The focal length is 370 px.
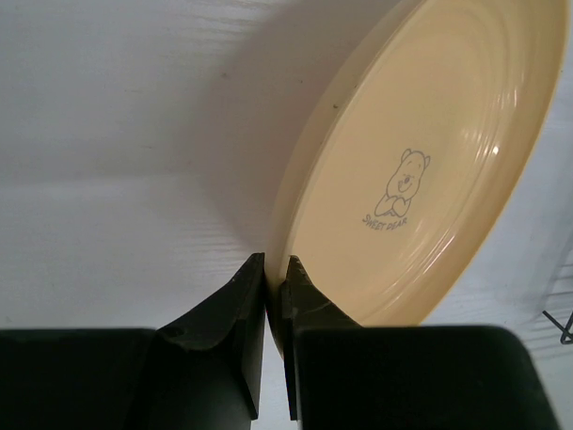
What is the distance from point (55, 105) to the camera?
0.15 meters

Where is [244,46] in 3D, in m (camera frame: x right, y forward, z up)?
(-0.019, 0.164, 0.075)

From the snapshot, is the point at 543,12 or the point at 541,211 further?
the point at 541,211

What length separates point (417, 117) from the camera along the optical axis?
0.18 metres

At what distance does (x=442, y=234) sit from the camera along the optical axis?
0.23 m

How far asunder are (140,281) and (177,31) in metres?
0.12

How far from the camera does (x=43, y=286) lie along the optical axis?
17.4 cm

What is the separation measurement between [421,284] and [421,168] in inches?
3.18

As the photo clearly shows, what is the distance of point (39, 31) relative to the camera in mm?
138

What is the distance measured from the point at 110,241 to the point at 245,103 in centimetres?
9.2

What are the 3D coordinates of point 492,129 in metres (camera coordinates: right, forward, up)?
(0.119, 0.211, 0.049)

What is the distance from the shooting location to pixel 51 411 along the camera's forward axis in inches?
1.16

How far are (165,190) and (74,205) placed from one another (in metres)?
0.04

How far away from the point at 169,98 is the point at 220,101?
22 mm

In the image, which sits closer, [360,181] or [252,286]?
[252,286]

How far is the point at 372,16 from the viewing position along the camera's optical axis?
7.01 inches

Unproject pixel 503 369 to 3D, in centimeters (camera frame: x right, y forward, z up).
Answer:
(1.9, 3.1, -1.3)

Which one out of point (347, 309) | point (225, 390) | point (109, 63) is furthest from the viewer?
point (347, 309)

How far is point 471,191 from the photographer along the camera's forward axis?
227 mm

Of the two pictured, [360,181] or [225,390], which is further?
[360,181]

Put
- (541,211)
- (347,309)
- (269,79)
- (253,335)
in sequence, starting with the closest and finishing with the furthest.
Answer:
(253,335) < (269,79) < (347,309) < (541,211)

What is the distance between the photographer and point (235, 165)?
18.4 centimetres

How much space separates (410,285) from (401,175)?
0.08 m
